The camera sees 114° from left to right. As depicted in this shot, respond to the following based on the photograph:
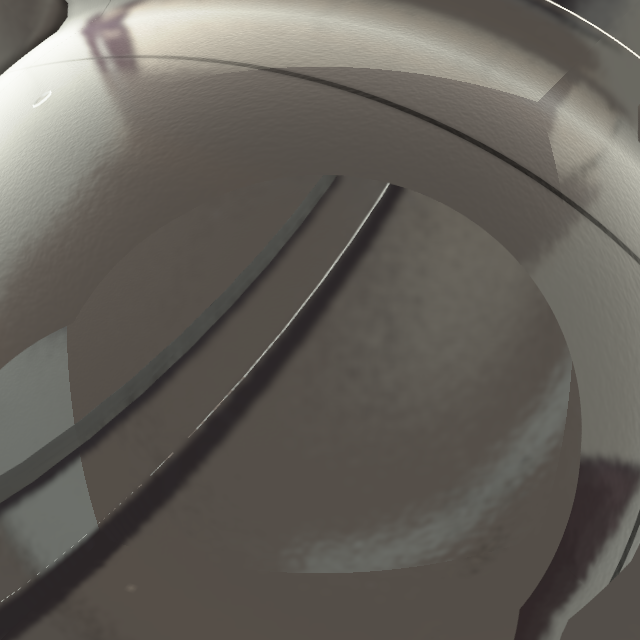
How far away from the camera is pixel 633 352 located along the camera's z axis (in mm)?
14

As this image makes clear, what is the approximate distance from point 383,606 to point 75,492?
32mm

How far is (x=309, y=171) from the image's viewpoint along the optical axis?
0.02m

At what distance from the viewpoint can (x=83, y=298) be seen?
15 mm

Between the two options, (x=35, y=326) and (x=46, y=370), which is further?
(x=46, y=370)

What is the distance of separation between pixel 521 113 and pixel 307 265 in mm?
38

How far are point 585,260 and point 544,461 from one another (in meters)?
0.01

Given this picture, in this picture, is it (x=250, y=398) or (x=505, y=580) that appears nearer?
(x=505, y=580)

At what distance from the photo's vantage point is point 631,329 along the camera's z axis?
0.01 metres

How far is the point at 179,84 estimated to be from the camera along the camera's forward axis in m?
0.02

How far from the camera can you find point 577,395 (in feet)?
0.07

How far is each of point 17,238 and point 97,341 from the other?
30mm

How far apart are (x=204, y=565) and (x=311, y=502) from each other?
12 mm

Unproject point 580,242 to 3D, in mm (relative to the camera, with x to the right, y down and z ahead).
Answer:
(18, -5, 17)

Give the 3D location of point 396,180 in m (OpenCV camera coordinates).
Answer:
(0.005, -0.008, 0.018)

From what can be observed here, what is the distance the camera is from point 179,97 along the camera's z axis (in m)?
0.02

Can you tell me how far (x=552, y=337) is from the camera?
0.03 meters

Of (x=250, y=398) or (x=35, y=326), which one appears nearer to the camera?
(x=35, y=326)

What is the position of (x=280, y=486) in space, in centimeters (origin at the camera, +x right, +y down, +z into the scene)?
(-0.4, 1.6, 2.9)

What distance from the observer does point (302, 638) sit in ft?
0.05
